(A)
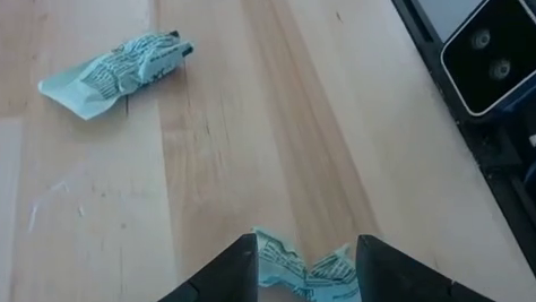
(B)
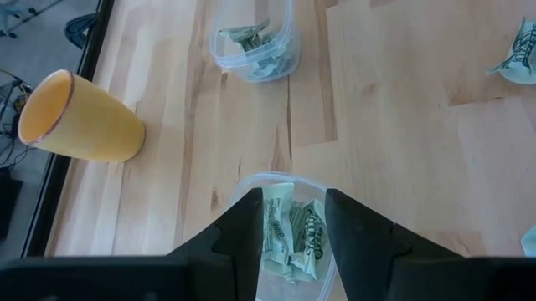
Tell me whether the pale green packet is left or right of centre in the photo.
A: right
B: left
A
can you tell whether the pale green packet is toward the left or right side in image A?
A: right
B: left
B
